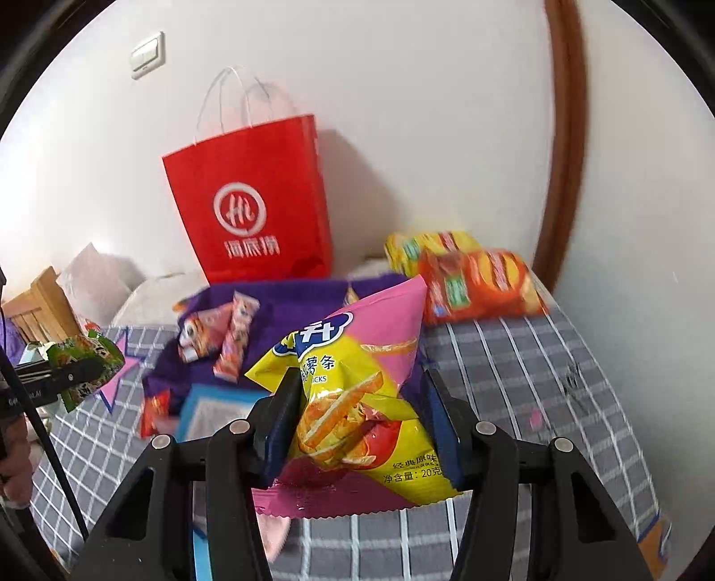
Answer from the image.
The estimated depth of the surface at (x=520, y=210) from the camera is 48.8 cm.
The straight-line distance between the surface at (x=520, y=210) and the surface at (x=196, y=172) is 59.9 cm.
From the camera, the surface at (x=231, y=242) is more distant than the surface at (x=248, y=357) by 5.4 cm.
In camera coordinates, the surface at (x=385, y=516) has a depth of 18.7 cm.
